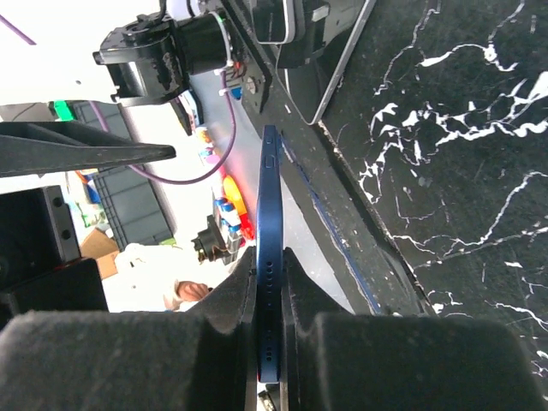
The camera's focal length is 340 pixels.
Operator: What's the depth of pixel 104,212 in this frame? In inches, please. Roughly is fine.
Robot: About 90 inches
Operator: What's the straight distance from pixel 227,129 over to pixel 419,137? In inches, please. Roughly is fine.
Robot: About 18 inches
Operator: What distance is pixel 366,28 from the camera at? In inches, please. Roughly is fine.
Robot: About 8 inches
Operator: How far back from the lens is pixel 227,129? In inches, please. Roughly is fine.
Robot: About 24 inches
Operator: If I'm looking through this camera, how far away is pixel 142,102? In inches, please. Roughly is fine.
Robot: About 15 inches
Operator: Estimate the camera's range to pixel 419,137. In inches, please. Roughly is fine.
Robot: About 8 inches
Operator: I want the one farther from the camera, pixel 467,131 or pixel 401,380.
Robot: Pixel 467,131
